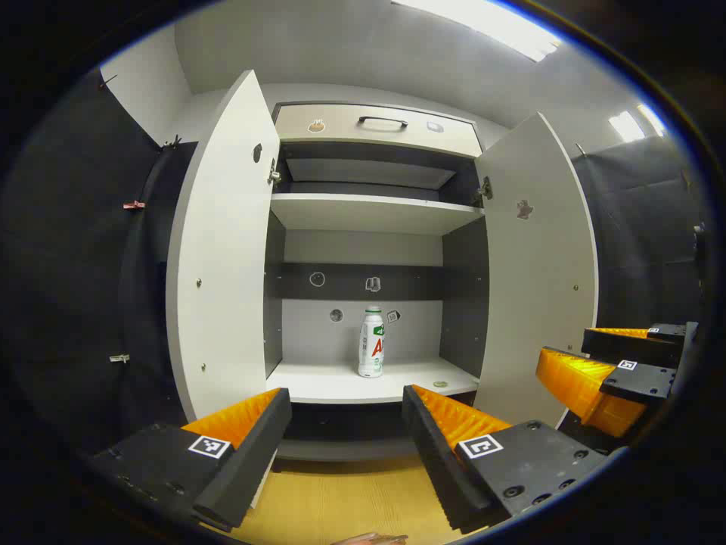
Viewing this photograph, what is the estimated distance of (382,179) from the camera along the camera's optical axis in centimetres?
70.0

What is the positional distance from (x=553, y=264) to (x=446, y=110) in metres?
1.742

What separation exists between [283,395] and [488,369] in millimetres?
479

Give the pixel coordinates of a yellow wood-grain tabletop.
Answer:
(349,502)

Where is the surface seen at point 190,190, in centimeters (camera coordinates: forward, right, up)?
(17.2, -15.9, 8.9)

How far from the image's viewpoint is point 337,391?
46.7 centimetres

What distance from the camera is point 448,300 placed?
713 mm

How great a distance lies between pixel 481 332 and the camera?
0.519 meters

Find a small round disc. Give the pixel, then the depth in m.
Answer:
[441,383], 0.509 m

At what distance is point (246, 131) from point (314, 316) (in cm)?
59.1

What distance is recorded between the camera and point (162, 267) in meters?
0.747

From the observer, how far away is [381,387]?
1.639ft

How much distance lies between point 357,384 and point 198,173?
55.6 centimetres

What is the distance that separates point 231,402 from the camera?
244 millimetres

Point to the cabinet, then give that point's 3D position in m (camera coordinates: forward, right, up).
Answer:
(371,211), at (0.565, 0.022, 0.166)

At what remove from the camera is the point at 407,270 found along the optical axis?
0.750 meters

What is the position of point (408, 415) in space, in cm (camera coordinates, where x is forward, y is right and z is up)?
(12.4, 3.0, -10.1)

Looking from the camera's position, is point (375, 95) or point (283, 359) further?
point (375, 95)

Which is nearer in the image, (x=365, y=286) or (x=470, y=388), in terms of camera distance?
(x=470, y=388)

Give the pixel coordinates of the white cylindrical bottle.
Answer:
[371, 342]
